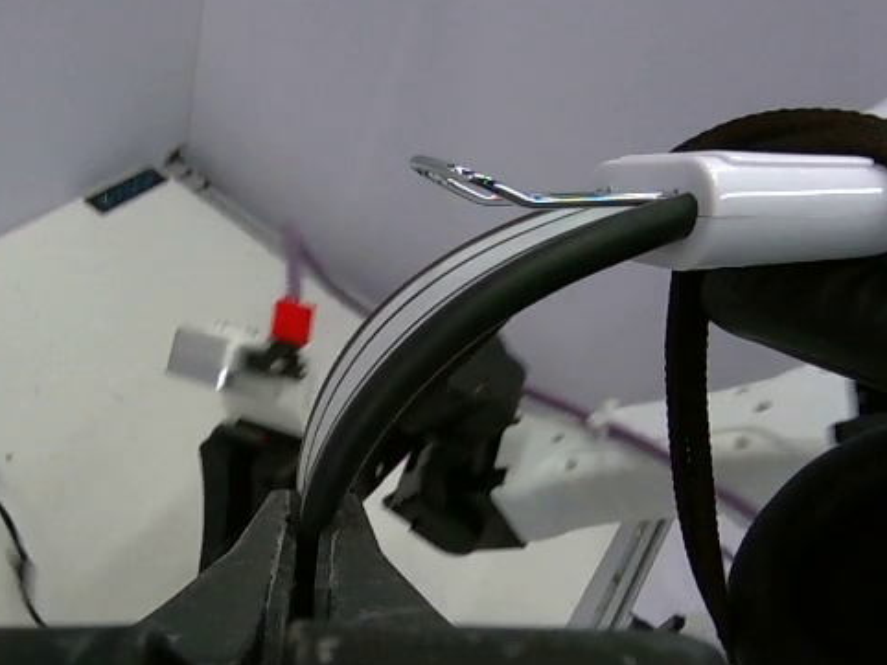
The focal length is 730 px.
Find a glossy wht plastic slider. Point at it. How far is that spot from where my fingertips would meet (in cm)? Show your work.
Where the fingertips would meet: at (319, 510), depth: about 14.9 cm
Glossy wht plastic slider: at (770, 209), depth: about 10.5 cm
Forward = object depth - fingertip depth = 10.5 - 14.9 = -4.4 cm
Right of the fingertips: about 6.8 cm
Down from the fingertips: about -4.9 cm
Straight-line distance = sqrt(forward^2 + right^2 + down^2) = sqrt((-4.4)^2 + 6.8^2 + (-4.9)^2) = 9.5 cm
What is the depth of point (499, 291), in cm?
10.7
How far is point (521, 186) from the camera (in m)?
0.703
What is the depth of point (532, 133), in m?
0.668
